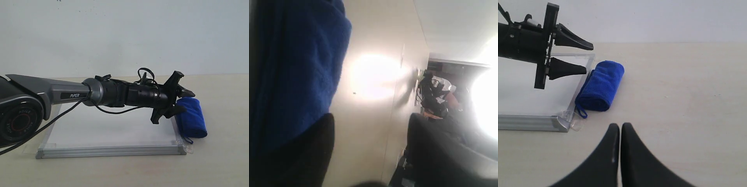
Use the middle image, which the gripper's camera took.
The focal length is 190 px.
approach-axis distance from the gripper tips to the cloth seen at (291, 66) = 1.5 inches.
Cam-frame fingertip up/down to face the cloth seen at (291, 66) = Up.
the cloth seen at (291, 66) lateral side relative to the gripper = Left.
